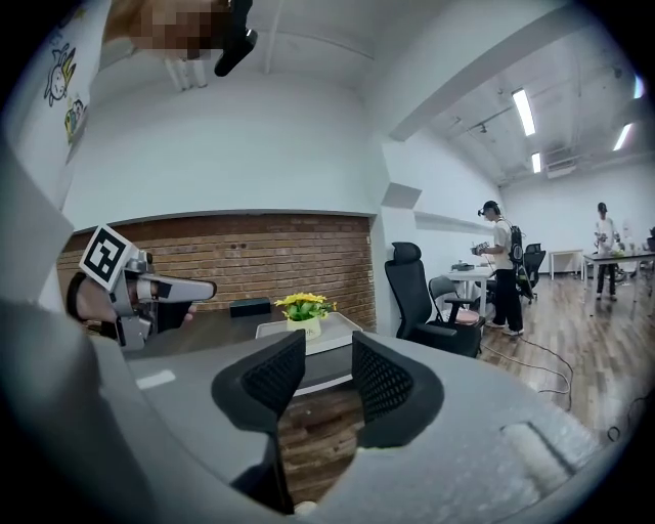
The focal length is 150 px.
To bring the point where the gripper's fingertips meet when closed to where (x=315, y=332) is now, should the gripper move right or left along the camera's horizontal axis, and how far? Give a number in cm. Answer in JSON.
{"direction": "left", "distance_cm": 3.9}

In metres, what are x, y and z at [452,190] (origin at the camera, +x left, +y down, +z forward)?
(-1.801, -0.973, 1.789)

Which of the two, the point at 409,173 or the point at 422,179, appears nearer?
the point at 409,173

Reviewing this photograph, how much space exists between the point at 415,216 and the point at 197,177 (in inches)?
77.97

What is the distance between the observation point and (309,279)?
3.834ft

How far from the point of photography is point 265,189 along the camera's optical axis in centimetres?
95.6

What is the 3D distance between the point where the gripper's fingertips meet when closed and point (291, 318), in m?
0.48

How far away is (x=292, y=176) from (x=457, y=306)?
1609mm

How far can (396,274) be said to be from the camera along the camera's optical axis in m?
1.04

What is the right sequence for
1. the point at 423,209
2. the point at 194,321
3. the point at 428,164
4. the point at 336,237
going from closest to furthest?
1. the point at 194,321
2. the point at 336,237
3. the point at 423,209
4. the point at 428,164

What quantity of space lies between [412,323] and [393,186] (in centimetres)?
103.5

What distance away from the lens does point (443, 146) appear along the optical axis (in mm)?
1873

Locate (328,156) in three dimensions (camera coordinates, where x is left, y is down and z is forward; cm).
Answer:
(0.3, -83.1, 113.2)

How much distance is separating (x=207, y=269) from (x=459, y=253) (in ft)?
9.85

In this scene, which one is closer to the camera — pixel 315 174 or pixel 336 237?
pixel 315 174

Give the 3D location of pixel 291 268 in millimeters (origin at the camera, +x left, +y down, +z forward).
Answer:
(275, 79, 1124)

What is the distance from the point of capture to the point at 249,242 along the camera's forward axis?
1028 mm

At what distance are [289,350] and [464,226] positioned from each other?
303.4cm

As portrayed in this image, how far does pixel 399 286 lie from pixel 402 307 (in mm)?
149

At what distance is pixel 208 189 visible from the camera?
2.700ft

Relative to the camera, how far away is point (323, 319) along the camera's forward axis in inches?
27.52

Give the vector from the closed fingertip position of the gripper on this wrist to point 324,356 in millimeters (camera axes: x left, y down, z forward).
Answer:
(4, 256, 331)

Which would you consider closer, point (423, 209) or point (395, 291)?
point (395, 291)

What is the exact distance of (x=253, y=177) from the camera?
92.9 centimetres

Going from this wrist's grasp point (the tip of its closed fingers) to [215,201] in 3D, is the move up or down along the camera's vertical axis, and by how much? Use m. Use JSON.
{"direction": "up", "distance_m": 0.421}

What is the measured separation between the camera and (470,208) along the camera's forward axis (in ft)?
6.44

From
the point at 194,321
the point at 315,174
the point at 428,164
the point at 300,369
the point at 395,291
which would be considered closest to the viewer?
the point at 300,369
